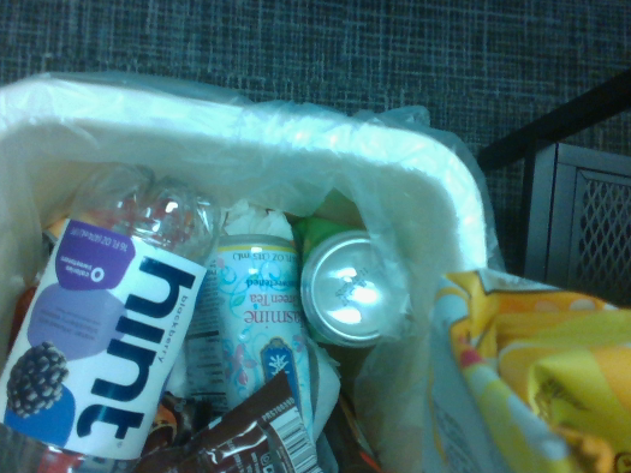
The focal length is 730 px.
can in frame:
Yes.
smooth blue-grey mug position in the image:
Not in view.
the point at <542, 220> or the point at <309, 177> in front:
point at <309, 177>
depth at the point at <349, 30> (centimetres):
78.6
